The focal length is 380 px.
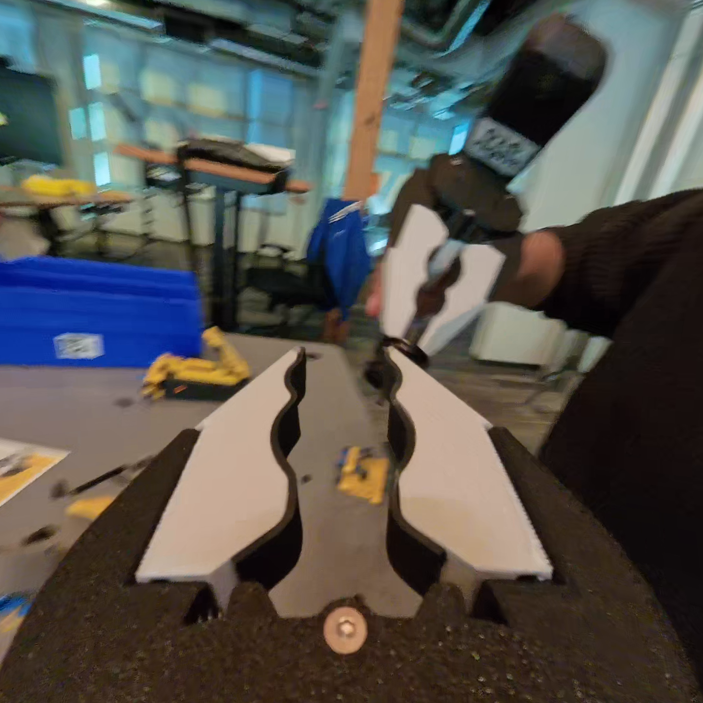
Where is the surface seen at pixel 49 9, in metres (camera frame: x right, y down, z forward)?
(-3.819, -4.254, 5.170)

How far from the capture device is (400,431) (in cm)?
10.2

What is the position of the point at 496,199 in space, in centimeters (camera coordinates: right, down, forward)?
(9.5, -9.8, 26.2)

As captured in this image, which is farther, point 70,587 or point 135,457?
point 135,457

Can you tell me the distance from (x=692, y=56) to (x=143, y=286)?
340.2cm

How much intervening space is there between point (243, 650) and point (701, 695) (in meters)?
0.297

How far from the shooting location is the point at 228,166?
1591 mm

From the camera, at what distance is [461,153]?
0.274 m

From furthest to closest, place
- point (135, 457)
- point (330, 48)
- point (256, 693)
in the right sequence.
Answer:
point (330, 48) > point (135, 457) > point (256, 693)

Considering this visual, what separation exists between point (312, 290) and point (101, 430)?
214.9 centimetres

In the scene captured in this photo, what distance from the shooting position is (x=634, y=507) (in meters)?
0.258

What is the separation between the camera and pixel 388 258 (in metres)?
0.224

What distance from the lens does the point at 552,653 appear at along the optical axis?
0.152ft

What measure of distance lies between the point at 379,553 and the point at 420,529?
262 mm

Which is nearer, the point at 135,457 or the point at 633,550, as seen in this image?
the point at 633,550

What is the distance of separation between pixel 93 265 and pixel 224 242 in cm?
118.2

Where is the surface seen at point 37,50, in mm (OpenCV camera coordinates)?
(-4130, -3899, 5327)

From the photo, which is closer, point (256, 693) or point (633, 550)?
point (256, 693)

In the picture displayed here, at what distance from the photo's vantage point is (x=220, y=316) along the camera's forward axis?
194.1 cm

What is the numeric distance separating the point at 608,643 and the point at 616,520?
277 mm

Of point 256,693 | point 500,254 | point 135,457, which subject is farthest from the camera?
point 135,457

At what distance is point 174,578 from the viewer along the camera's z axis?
0.191ft

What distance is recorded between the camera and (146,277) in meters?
0.662
